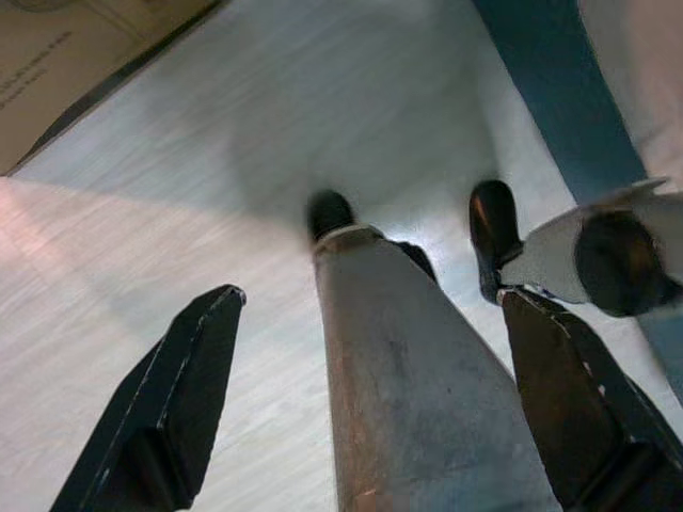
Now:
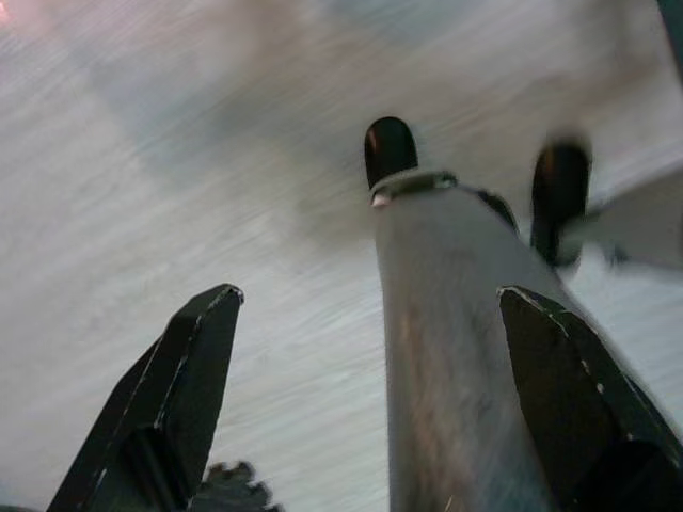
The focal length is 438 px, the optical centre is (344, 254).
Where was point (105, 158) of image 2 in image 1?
hidden
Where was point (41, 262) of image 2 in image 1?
hidden
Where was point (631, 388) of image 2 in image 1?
on the gripper
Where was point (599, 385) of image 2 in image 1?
on the gripper
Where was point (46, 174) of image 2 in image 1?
[73, 405]
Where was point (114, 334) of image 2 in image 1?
out of view
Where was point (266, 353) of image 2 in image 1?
out of view
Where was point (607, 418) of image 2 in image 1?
on the gripper
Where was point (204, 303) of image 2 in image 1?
on the gripper
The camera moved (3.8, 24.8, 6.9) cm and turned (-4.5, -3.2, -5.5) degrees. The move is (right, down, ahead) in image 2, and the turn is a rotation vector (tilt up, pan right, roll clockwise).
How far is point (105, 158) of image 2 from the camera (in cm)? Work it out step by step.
Same point in image 1: hidden, so can't triangulate
Estimated depth: about 60.2 cm
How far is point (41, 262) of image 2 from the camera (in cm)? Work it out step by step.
Same point in image 1: hidden, so can't triangulate
Estimated depth: about 64.7 cm
